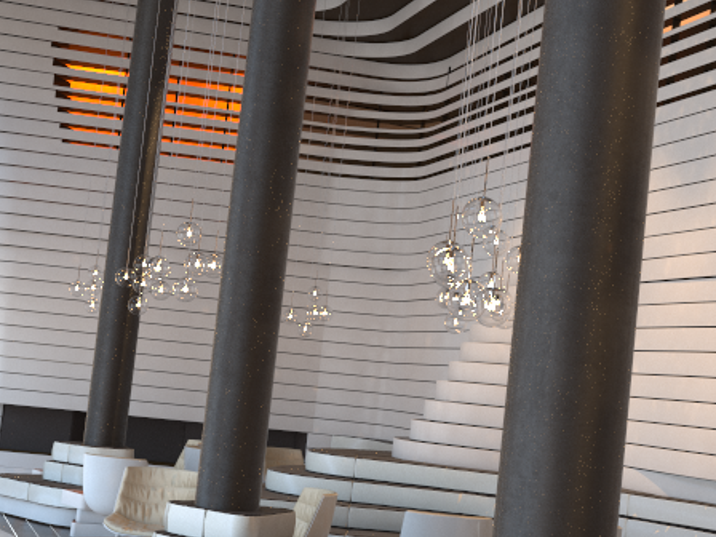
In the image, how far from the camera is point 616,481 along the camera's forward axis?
4124mm

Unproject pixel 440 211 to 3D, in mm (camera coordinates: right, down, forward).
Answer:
(912, -623, 15516)

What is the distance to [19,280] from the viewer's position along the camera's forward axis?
54.5 ft

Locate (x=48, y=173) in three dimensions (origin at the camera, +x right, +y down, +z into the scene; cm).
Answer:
(-349, -108, 1655)

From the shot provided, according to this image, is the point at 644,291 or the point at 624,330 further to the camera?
the point at 644,291

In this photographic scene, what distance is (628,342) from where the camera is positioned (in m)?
4.16

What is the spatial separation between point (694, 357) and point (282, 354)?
24.4 feet

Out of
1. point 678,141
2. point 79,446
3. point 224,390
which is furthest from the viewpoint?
point 79,446

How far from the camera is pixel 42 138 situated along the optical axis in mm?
16527

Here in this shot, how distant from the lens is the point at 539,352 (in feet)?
13.5

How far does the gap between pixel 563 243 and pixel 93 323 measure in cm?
1302

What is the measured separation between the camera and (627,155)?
4.15 meters

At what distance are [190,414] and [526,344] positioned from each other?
12712 mm

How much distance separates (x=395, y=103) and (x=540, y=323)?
12.9 metres

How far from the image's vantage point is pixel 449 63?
16386 millimetres

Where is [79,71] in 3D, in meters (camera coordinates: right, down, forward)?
(-3.15, -2.25, 16.55)

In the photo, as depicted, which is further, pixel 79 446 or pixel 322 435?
pixel 322 435

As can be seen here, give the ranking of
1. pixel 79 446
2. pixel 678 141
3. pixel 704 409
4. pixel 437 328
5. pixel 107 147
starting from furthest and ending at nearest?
pixel 107 147 → pixel 437 328 → pixel 79 446 → pixel 678 141 → pixel 704 409

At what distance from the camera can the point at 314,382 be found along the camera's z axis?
16.6 metres

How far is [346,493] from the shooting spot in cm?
1144

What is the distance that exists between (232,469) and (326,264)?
342 inches

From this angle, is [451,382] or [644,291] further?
[451,382]

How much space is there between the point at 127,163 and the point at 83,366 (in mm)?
3818
